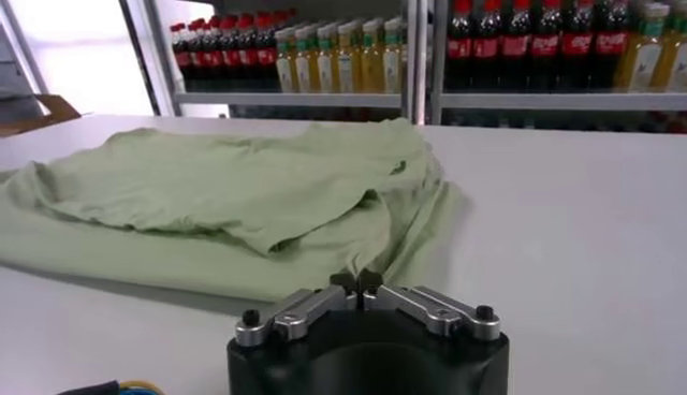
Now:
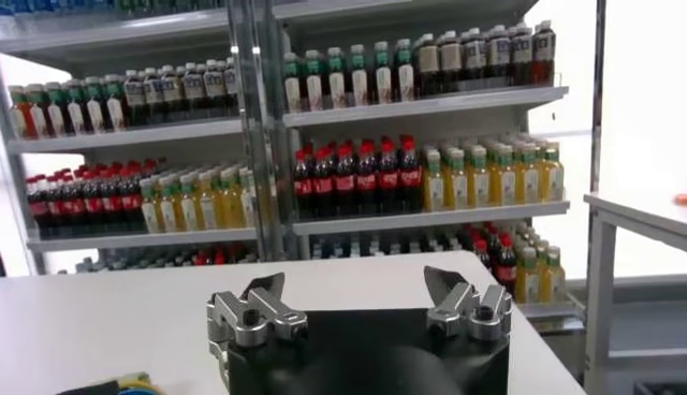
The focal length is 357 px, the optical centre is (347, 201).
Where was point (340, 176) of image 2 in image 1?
[511, 36]
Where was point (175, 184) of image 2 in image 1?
[311, 37]
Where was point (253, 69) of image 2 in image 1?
out of view
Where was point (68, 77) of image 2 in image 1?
out of view
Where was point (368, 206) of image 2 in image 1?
[539, 79]
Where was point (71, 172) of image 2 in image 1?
[206, 22]
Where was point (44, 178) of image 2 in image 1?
[185, 27]
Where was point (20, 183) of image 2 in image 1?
[158, 37]
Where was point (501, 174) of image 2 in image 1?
out of view
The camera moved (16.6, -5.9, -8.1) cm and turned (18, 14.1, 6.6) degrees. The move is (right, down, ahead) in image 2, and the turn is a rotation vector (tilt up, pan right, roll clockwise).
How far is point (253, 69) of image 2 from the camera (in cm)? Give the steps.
Same point in image 1: out of view, so can't triangulate
Estimated depth ≈ 101.7 cm
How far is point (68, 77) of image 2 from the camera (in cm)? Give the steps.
Same point in image 1: out of view, so can't triangulate
Estimated depth ≈ 169.2 cm
